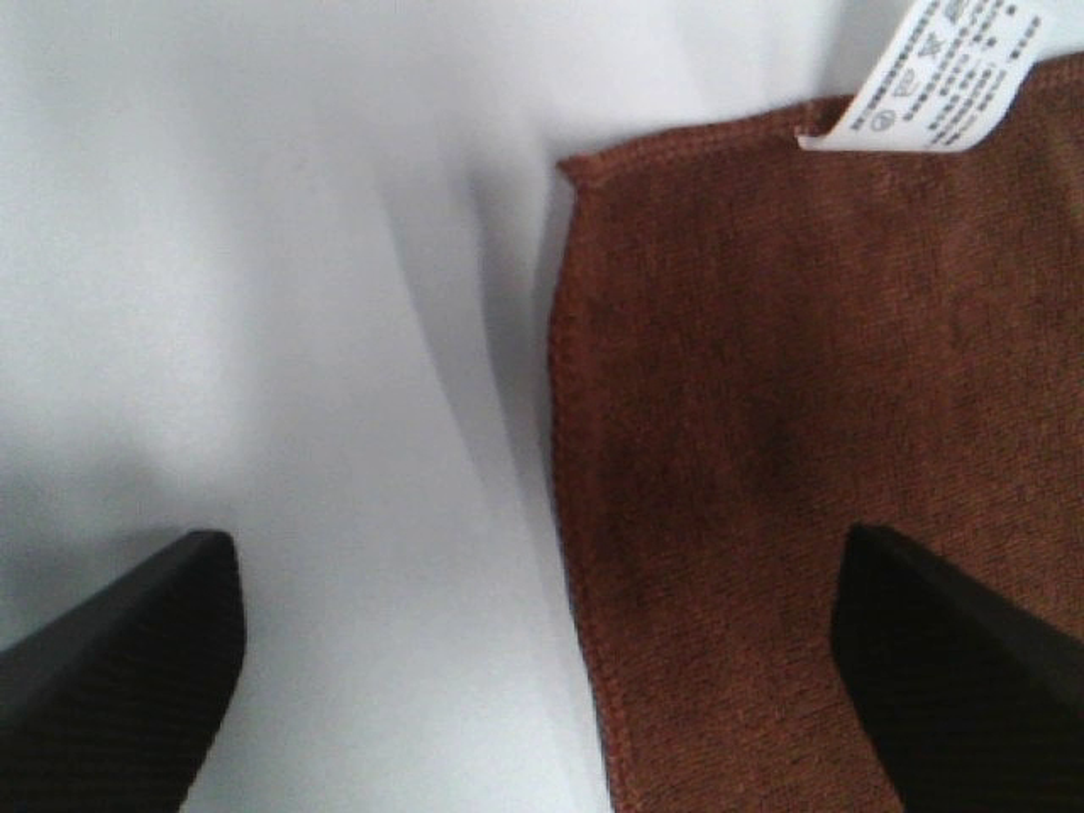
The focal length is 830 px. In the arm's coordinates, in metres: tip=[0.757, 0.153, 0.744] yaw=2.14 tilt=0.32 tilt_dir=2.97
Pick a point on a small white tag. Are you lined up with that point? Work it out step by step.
Small white tag: at (942, 85)
Where the gripper would land: (512, 548)
Error right in the image ≈ 0.061 m
Error up in the image ≈ 0.074 m
Image right, in the arm's axes = (cos(yaw), sin(yaw)) = (cos(2.14), sin(2.14)) = (-0.539, 0.842)
Image up, in the arm's axes = (-sin(yaw), cos(yaw)) = (-0.842, -0.539)
Move = error right · image right + error up · image up = 0.061 · (-0.539, 0.842) + 0.074 · (-0.842, -0.539) = (-0.095, 0.011) m
New position = tip + move = (0.757, 0.153) + (-0.095, 0.011) = (0.662, 0.164) m
Distance to move = √((-0.095)² + 0.011²) = 0.096 m
Lined up (within 0.02 m)? 0.096 ≥ 0.02, so no
